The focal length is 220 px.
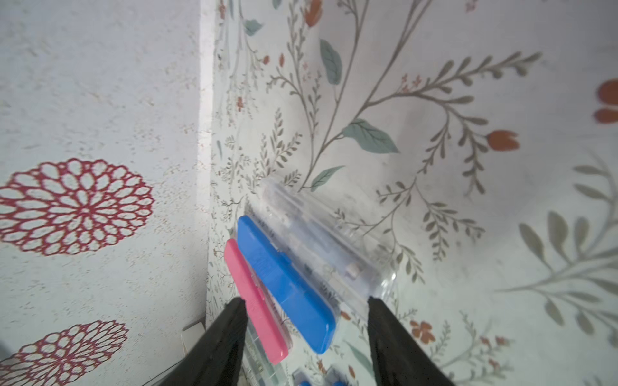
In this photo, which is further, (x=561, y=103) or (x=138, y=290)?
(x=138, y=290)

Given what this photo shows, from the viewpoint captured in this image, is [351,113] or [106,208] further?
[106,208]

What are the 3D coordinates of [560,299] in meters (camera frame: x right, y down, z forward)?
(0.100, 0.040, 0.085)

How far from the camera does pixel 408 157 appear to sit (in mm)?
117

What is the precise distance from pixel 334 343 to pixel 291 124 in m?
0.187

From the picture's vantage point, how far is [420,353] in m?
0.065

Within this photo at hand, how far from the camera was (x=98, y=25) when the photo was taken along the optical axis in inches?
9.27

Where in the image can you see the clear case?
(321, 234)

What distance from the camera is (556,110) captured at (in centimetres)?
7.7

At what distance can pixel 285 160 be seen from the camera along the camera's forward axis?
20.1 cm

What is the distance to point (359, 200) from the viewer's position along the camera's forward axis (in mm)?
147

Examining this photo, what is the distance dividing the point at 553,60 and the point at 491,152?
3.3cm

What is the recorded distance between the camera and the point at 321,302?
0.596 ft

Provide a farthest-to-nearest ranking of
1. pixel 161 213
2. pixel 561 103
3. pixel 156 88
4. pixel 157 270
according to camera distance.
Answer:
pixel 157 270, pixel 161 213, pixel 156 88, pixel 561 103

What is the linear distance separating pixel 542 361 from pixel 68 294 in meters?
0.610

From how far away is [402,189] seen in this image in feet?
0.404

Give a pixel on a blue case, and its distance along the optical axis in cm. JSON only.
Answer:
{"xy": [284, 281], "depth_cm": 20.7}

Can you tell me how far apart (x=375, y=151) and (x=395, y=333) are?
0.090 m

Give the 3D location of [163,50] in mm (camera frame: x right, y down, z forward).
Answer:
(-186, -169, 281)
